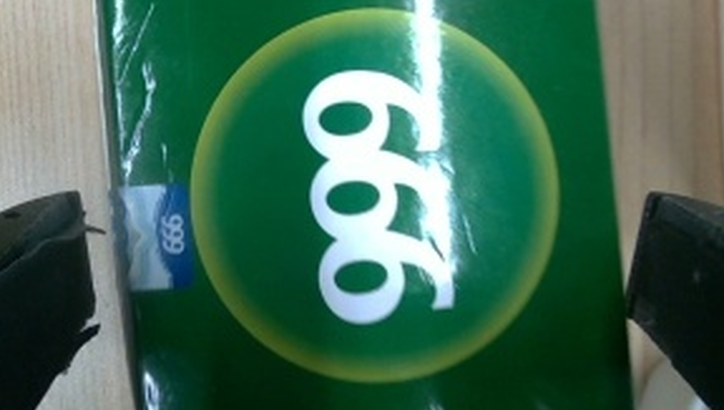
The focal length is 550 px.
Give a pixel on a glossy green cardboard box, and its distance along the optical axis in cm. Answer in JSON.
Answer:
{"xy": [353, 189], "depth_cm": 7.9}

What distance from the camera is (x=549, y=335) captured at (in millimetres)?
84

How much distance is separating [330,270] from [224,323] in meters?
0.017

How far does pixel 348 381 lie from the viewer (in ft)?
0.263

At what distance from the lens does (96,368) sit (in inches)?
5.78

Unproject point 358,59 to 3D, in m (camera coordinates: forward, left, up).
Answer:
(0.078, 0.001, 0.021)

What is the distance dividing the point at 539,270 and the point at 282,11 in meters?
0.053

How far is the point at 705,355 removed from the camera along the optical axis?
7.8 cm

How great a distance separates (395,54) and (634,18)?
11.8 centimetres

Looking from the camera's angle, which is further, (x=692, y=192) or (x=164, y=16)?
(x=692, y=192)

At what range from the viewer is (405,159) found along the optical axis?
8.0 cm

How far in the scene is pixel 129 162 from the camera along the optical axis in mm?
76

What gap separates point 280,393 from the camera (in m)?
0.079

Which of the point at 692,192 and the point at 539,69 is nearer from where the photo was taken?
the point at 539,69

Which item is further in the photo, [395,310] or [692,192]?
[692,192]

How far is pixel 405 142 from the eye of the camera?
8.0cm

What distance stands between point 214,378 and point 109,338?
0.279 feet

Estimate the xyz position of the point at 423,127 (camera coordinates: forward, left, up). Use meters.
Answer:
(0.080, -0.009, 0.011)
